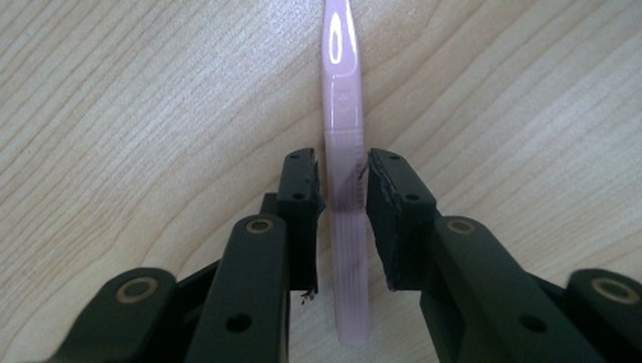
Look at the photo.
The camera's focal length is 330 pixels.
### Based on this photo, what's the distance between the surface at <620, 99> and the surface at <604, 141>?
1.5 cm

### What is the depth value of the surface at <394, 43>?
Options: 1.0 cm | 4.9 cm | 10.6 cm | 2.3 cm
10.6 cm

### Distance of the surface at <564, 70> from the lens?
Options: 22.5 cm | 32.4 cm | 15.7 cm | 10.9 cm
10.9 cm

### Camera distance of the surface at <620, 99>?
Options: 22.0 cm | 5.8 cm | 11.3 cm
11.3 cm

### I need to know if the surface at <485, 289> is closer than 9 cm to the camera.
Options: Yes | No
Yes

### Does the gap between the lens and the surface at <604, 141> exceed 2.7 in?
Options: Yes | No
Yes

